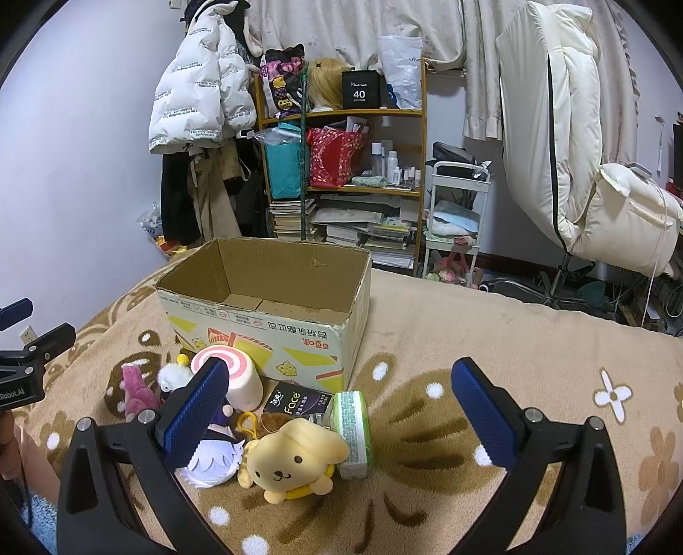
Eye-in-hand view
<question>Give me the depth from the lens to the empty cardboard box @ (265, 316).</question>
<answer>That's 22.9 cm.</answer>
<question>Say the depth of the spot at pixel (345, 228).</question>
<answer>Depth: 114.3 cm.</answer>
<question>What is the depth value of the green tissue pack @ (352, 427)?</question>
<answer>Looks like 19.8 cm.</answer>
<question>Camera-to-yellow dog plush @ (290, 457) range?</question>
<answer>It's 16.9 cm away.</answer>
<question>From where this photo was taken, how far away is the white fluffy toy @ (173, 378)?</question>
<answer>24.3 cm or so.</answer>
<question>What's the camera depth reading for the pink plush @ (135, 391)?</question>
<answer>Close to 21.3 cm.</answer>
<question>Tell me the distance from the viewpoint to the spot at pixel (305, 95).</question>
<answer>Depth: 85.0 cm.</answer>
